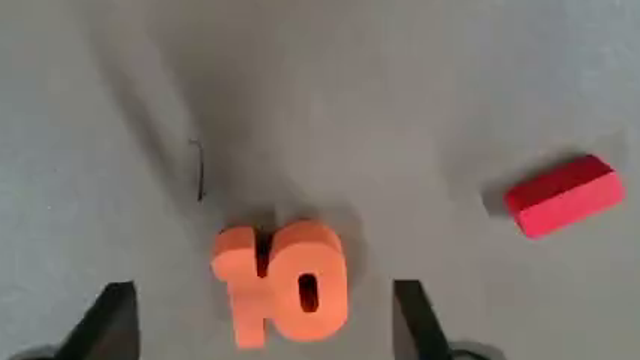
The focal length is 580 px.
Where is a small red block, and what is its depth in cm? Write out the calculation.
Position in the image: (573, 191)
Endpoints: (515, 217), (616, 172)
Apparent size = √((616 − 515)² + (217 − 172)²) = 111 px
Physical size ≈ 3.3 cm
Depth = focal length × physical size / apparent size = 580 × 3.3 / 111 = 17.2 cm
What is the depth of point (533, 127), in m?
0.177
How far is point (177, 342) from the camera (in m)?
0.195
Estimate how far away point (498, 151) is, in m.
0.179
